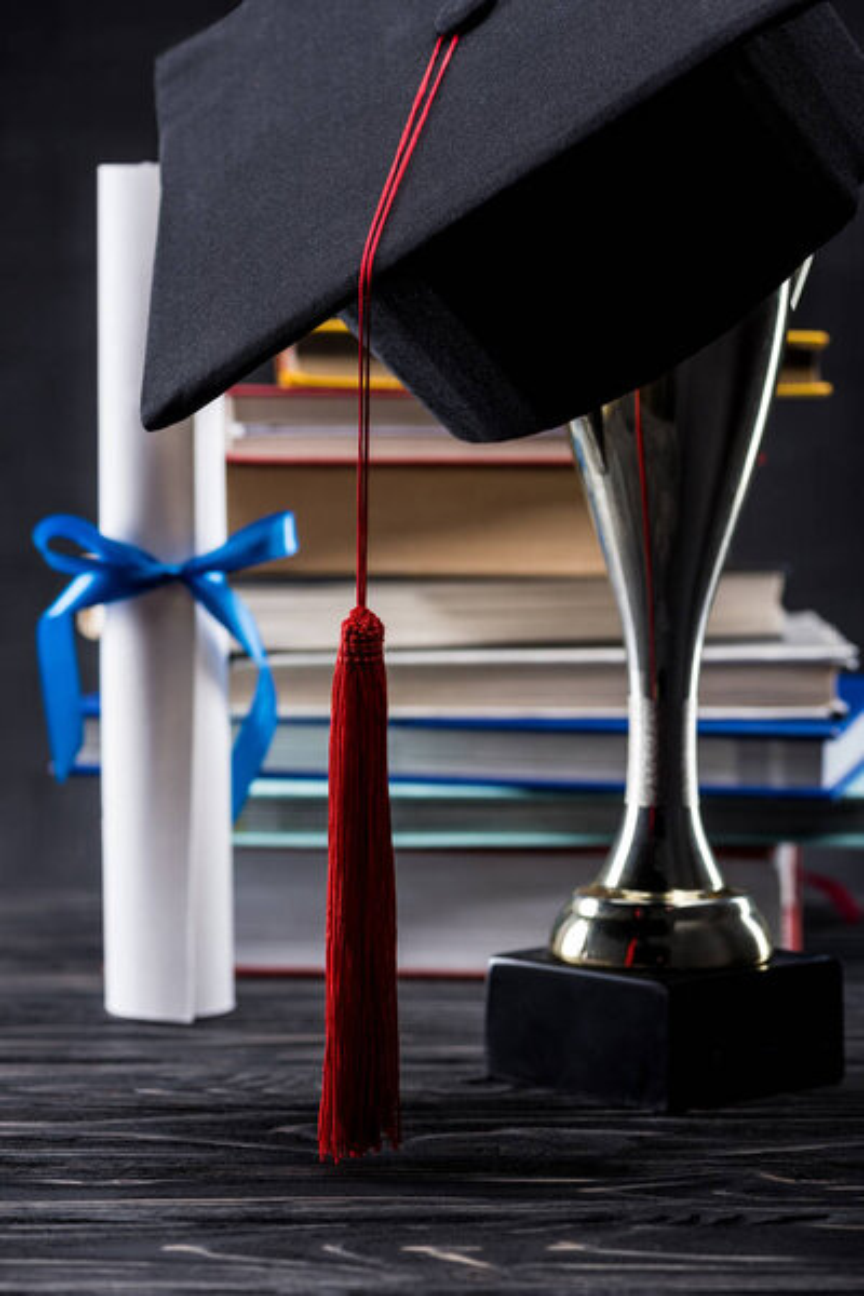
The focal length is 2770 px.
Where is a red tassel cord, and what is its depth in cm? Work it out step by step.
Pixel: (361, 798)
Edge pixels: (353, 1152), (439, 46)
Size in pixels = √((439 − 353)² + (1152 − 46)²) = 1109 px
Physical size ≈ 23.0 cm
Distance = focal length × physical size / size in pixels = 2770 × 23.0 / 1109 = 57.4 cm
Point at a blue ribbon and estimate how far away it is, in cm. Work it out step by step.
Pixel: (141, 577)
Edge pixels: (44, 612), (260, 636)
Size in pixels = √((260 − 44)² + (636 − 612)²) = 217 px
Physical size ≈ 5.5 cm
Distance = focal length × physical size / size in pixels = 2770 × 5.5 / 217 = 70.2 cm
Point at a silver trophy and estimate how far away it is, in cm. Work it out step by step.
Pixel: (662, 888)
Edge pixels: (655, 1109), (700, 351)
Size in pixels = √((700 − 655)² + (1109 − 351)²) = 759 px
Physical size ≈ 17.0 cm
Distance = focal length × physical size / size in pixels = 2770 × 17.0 / 759 = 62.0 cm
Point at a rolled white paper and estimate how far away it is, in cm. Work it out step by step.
Pixel: (156, 664)
Edge pixels: (137, 171), (176, 1020)
Size in pixels = √((176 − 137)² + (1020 − 171)²) = 850 px
Physical size ≈ 21.4 cm
Distance = focal length × physical size / size in pixels = 2770 × 21.4 / 850 = 69.7 cm
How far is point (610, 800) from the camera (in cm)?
74.5
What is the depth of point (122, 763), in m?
0.70
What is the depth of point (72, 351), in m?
0.94
